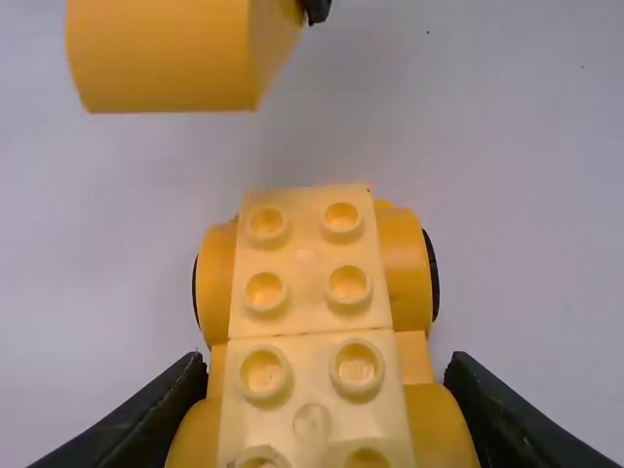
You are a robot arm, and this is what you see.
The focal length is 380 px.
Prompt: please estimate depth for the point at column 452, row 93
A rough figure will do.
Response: 17 centimetres

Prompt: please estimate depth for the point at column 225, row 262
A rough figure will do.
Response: 9 centimetres

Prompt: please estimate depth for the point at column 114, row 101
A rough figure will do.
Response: 7 centimetres

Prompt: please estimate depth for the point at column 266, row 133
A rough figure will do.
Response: 17 centimetres

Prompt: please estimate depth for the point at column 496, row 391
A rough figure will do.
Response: 7 centimetres

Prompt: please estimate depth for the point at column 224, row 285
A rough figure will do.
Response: 9 centimetres

